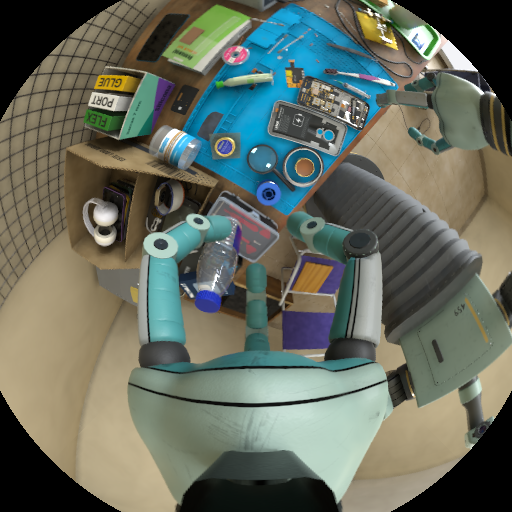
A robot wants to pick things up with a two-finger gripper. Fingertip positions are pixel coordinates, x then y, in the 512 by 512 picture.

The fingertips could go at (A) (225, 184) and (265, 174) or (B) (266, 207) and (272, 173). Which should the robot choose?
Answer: B

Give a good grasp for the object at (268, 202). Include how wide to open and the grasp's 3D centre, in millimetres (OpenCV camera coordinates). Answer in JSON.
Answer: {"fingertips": [[252, 193], [284, 189]], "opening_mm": 68, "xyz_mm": [27, -137, 351]}

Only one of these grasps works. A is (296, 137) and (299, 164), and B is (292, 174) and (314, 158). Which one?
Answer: B

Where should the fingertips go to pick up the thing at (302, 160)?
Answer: [[294, 177], [312, 155]]

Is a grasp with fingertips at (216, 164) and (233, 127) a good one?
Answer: Yes

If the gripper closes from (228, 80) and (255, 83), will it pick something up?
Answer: No

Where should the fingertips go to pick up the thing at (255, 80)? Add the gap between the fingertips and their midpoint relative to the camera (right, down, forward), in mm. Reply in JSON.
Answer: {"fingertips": [[250, 90], [261, 71]], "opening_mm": 50, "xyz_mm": [0, -322, 205]}

